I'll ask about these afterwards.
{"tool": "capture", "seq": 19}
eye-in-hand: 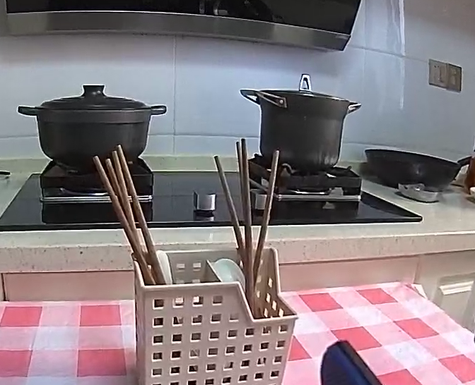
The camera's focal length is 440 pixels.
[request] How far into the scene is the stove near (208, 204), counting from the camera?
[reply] 73.3 centimetres
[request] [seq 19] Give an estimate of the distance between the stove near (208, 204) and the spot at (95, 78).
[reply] 57.1 centimetres
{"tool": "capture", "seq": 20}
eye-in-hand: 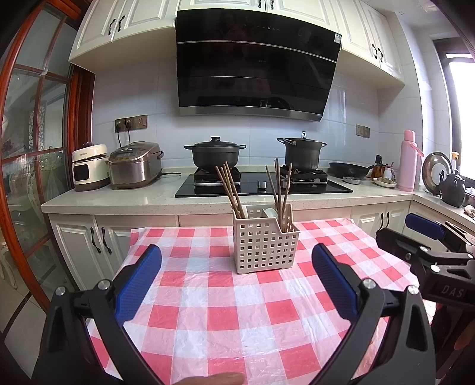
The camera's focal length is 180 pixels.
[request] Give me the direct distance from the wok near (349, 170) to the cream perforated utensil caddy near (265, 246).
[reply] 97.0 centimetres
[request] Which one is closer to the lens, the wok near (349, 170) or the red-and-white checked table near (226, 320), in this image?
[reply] the red-and-white checked table
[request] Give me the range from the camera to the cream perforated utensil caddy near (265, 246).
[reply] 39.1 centimetres
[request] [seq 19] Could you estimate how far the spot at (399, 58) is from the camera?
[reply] 136.5 centimetres
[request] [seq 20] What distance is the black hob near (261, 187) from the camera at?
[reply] 73.2 centimetres
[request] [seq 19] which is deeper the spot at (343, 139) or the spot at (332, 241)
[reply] the spot at (343, 139)
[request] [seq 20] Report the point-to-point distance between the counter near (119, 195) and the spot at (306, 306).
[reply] 78.8 centimetres
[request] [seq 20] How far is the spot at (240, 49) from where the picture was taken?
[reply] 71.7 centimetres
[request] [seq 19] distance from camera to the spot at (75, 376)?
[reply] 42.2 centimetres
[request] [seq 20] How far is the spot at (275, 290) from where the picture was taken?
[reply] 34.9 centimetres
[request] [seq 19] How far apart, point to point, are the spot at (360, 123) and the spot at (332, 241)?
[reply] 77.8 centimetres
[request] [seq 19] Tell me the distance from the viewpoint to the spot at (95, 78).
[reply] 108.1 centimetres
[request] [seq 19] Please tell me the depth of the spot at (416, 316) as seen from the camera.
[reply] 63.6 centimetres
